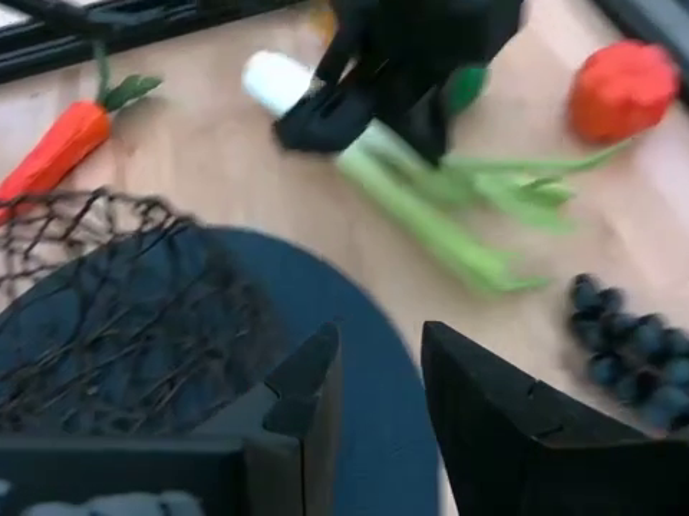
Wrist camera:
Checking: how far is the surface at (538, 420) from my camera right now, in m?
around 0.061 m

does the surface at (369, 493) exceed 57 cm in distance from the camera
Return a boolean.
false

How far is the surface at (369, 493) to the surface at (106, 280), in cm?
around 24.5 cm

